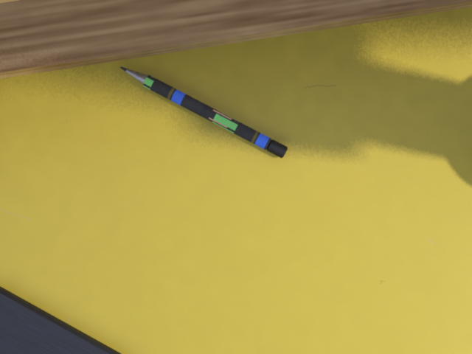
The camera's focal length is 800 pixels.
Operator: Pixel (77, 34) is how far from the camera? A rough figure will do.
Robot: 0.54 metres.
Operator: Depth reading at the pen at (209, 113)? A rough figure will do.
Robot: 0.54 metres.
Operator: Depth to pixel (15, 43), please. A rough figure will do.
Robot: 0.54 metres.
